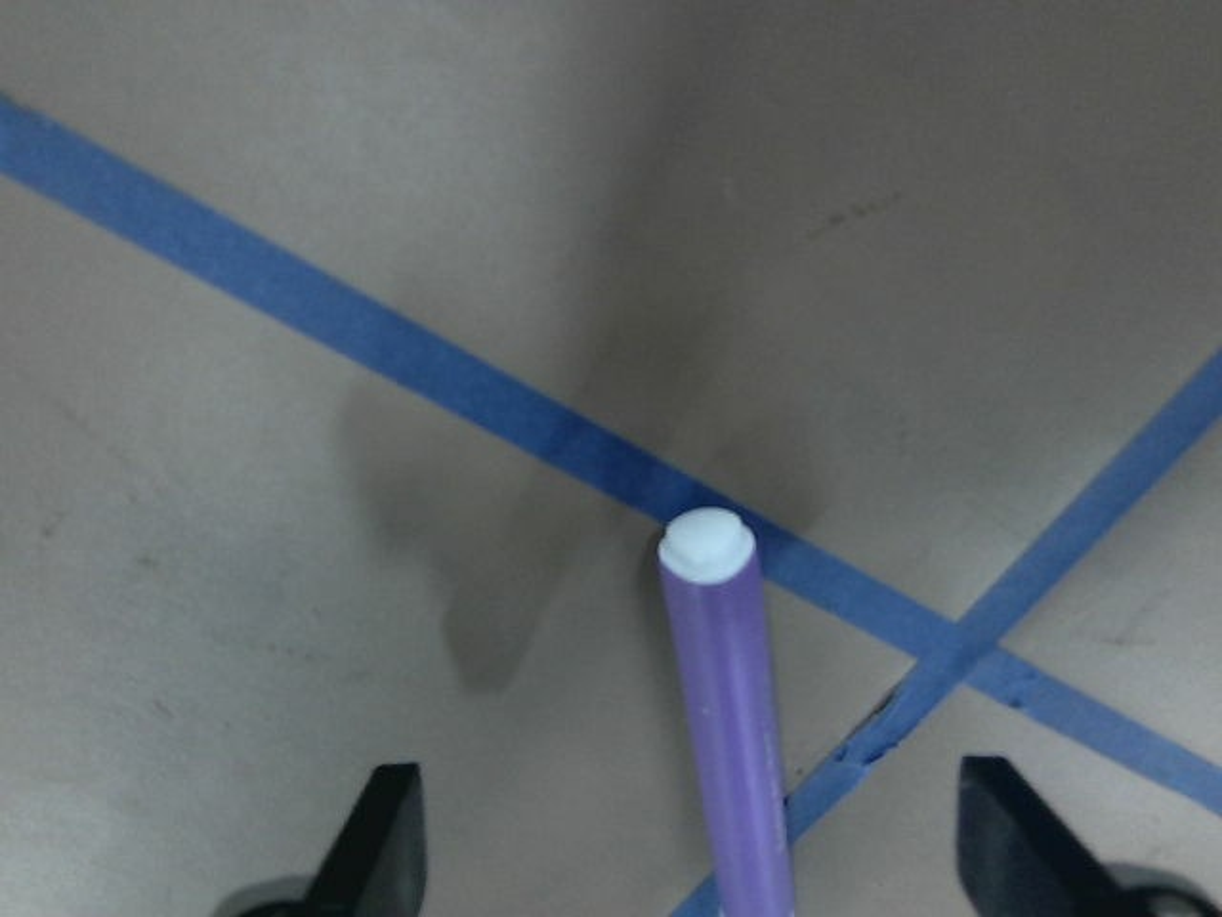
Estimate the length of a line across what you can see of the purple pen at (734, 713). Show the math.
Physical span ≈ 1.5 cm
Endpoints: (689, 721), (774, 707)
Span in pixels = sqrt((774 - 689)^2 + (721 - 707)^2) = 86 px
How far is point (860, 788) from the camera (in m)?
0.182
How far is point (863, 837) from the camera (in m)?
0.190
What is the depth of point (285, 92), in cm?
11.4
